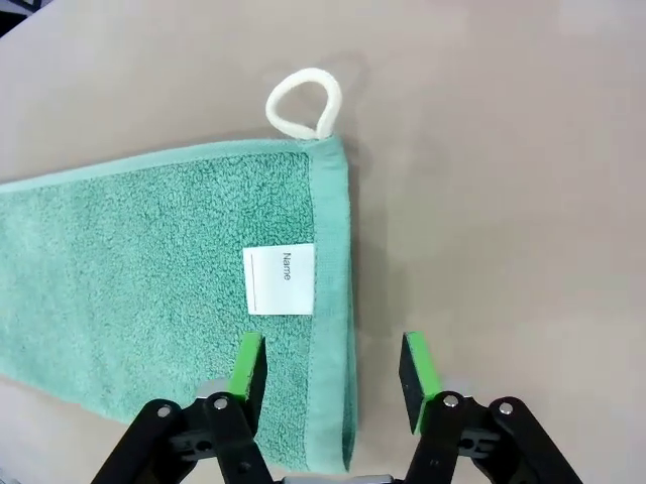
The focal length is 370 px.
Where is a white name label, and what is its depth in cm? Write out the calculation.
Location: (281, 279)
Opposite edges: (245, 279), (314, 279)
Apparent size = 314 − 245 = 69 px
Physical size ≈ 3.3 cm
Distance from the camera = focal length × physical size / apparent size = 370 × 3.3 / 69 = 17.7 cm
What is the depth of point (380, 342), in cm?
17.3
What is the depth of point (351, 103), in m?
0.152
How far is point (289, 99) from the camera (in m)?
0.157
